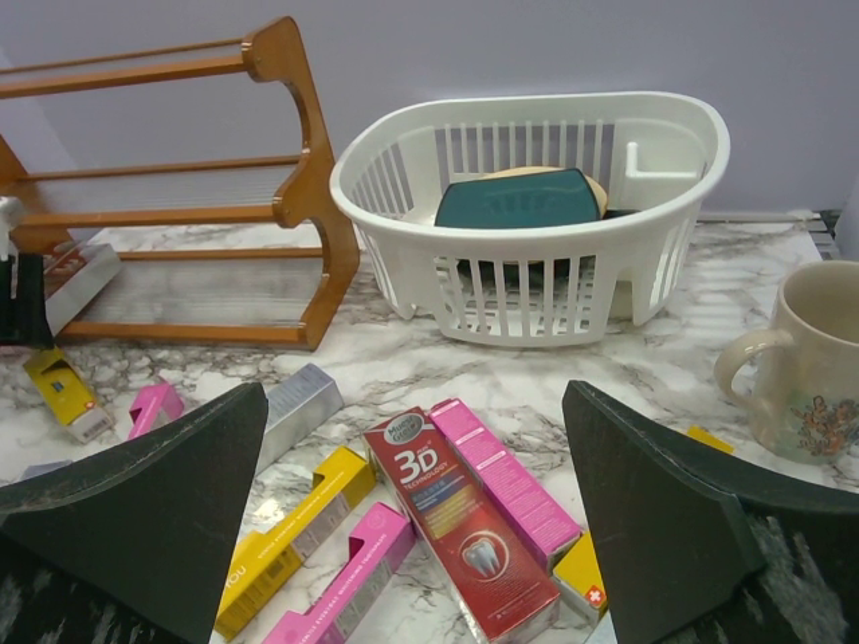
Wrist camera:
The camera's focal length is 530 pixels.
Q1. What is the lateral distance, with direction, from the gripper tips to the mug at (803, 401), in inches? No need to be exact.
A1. right by 11 inches

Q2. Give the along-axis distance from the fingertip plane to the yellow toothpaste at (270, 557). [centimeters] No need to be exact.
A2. 4 centimeters

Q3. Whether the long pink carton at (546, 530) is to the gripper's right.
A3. yes

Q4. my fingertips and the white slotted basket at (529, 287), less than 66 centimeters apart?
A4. yes

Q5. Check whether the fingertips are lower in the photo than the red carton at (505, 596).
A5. no

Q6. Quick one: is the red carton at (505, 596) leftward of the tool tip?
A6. no

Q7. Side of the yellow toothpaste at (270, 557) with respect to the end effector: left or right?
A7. left

